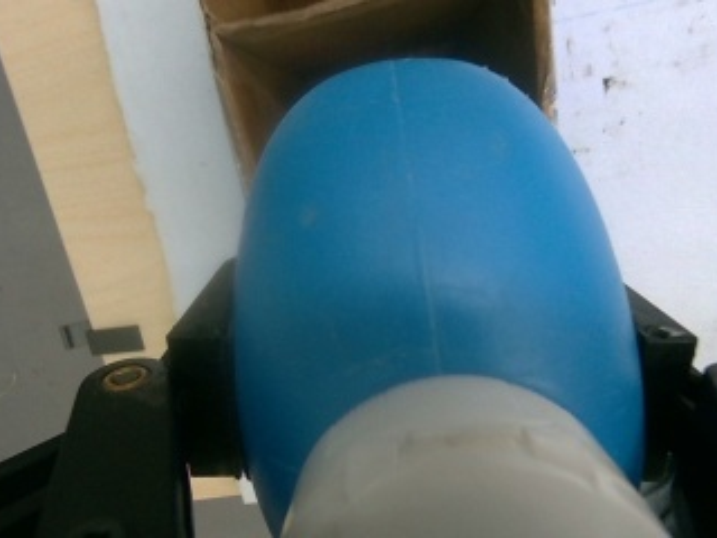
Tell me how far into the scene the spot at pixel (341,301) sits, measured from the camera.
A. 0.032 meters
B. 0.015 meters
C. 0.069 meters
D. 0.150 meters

C

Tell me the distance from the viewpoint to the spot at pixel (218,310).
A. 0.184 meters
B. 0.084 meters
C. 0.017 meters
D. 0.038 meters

B

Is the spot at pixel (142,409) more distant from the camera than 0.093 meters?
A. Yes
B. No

B

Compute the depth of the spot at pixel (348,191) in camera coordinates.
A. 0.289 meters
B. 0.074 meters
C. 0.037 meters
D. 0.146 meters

B

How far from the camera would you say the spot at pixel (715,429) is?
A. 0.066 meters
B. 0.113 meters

A

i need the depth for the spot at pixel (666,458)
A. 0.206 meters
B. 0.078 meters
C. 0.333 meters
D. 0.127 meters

B

